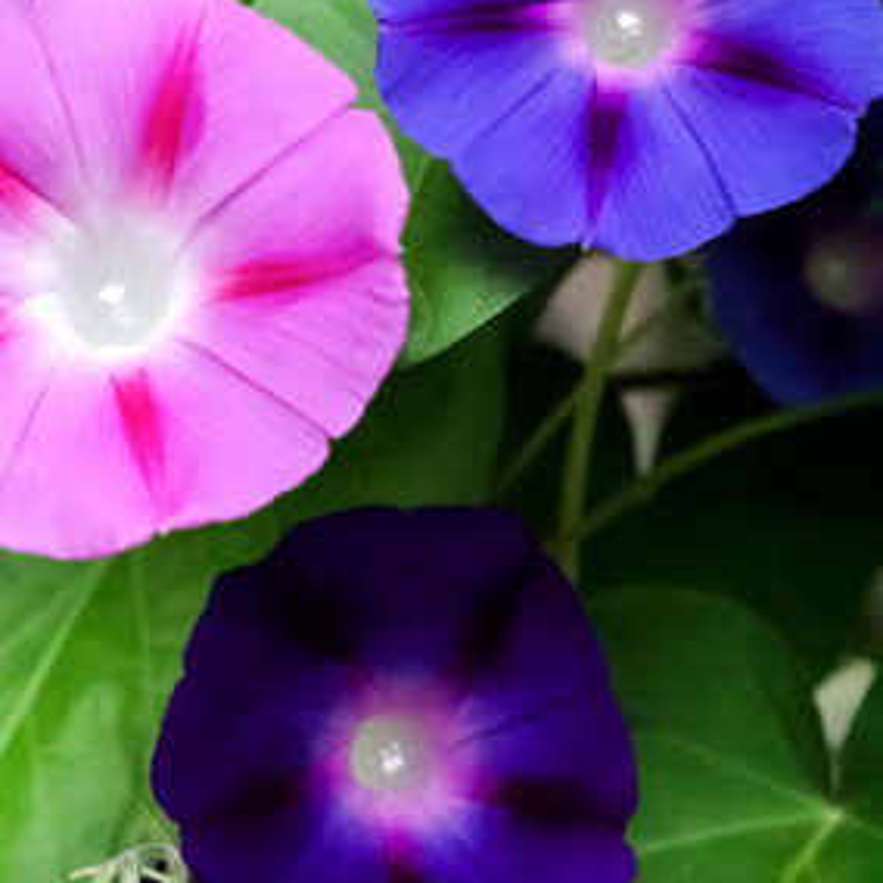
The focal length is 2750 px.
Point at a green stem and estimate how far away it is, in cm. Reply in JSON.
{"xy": [592, 415], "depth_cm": 31.9}
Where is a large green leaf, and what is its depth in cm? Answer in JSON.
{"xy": [13, 685], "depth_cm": 32.3}
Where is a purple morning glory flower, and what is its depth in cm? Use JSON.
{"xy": [402, 757], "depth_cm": 29.2}
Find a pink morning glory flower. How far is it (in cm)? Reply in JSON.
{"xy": [94, 262], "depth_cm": 28.4}
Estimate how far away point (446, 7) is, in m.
0.266
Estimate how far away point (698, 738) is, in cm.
31.4
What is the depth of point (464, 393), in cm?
30.6
